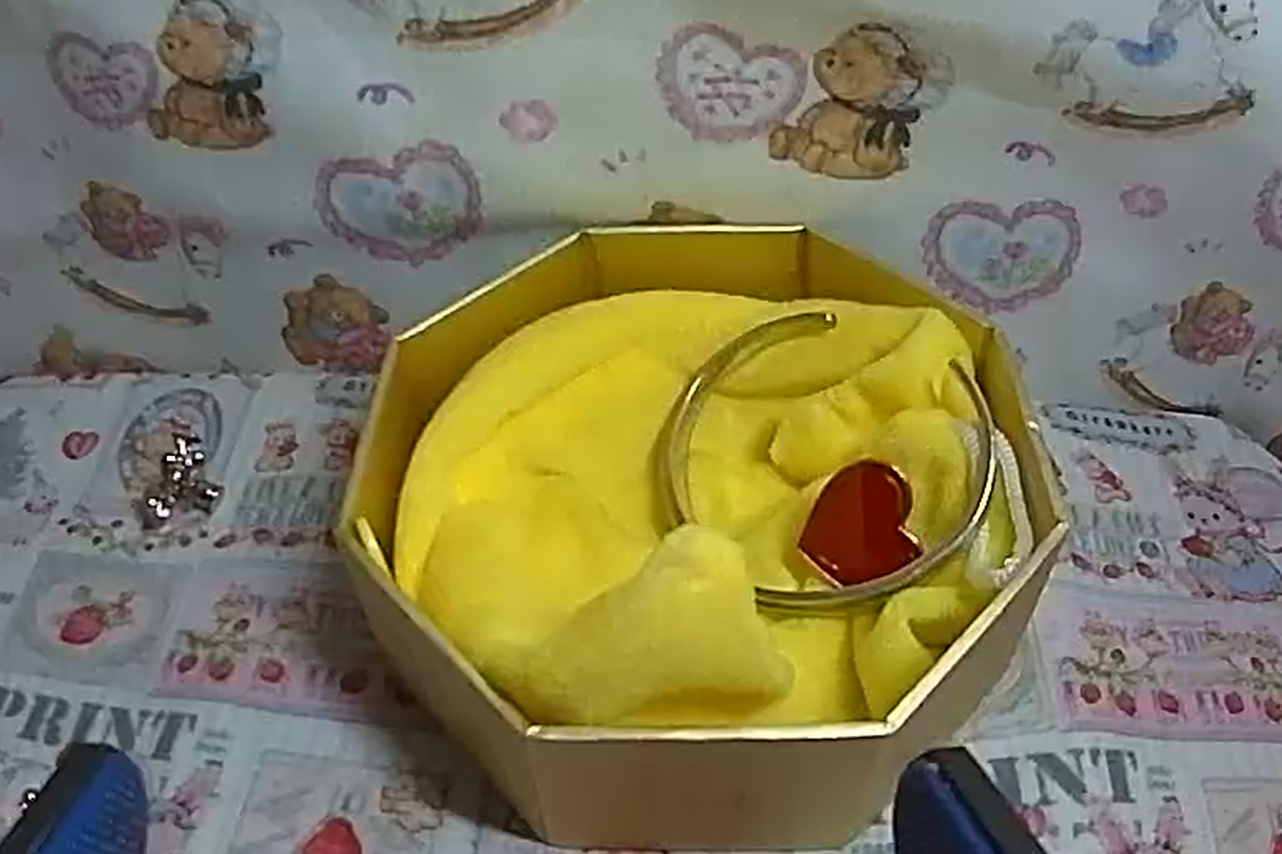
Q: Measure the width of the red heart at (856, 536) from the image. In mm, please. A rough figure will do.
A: I'd put it at 19 mm.
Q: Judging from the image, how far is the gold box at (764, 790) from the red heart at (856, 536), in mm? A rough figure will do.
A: I get 49 mm.
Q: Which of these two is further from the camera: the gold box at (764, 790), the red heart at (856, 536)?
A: The red heart is farther.
